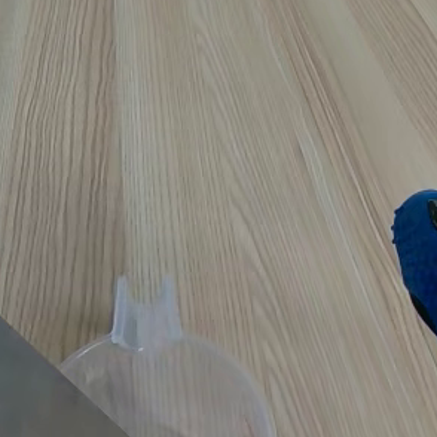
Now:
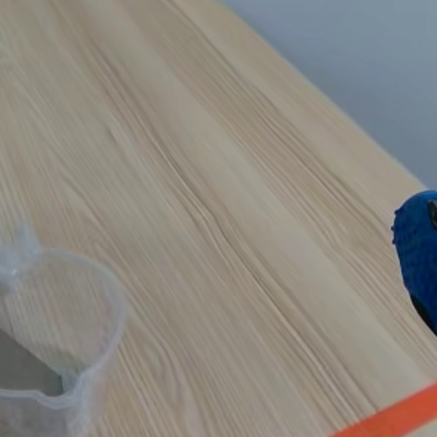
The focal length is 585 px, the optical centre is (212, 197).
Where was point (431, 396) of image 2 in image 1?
out of view
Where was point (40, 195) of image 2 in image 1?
[203, 218]
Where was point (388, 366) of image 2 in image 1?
out of view
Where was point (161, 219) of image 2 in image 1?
[342, 282]
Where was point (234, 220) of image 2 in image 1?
hidden
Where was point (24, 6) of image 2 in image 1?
out of view
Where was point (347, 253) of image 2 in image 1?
out of view
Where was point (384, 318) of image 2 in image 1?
out of view
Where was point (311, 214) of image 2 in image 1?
out of view
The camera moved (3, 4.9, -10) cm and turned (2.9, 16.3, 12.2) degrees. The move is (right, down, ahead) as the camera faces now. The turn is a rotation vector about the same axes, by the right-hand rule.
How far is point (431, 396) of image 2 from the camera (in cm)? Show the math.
Same point in image 1: out of view, so can't triangulate
Depth ≈ 39.8 cm
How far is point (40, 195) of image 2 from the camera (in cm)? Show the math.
Same point in image 1: (203, 218)
Lens distortion: small
With the camera's turn undone = (203, 218) rotated by (-2.9, -16.3, -12.2) degrees = (40, 269)
Shift in y = 269 - 195 = 74 px
Pixels from centre = 269 - 197 = 72 px
Depth = (focal length × move down - pixels from centre × move ahead) / shift = (585 × 4.9 - 72 × (-10)) / 74 = (2866.5 - (-720)) / 74 = 3586.5 / 74 = 48.5 cm
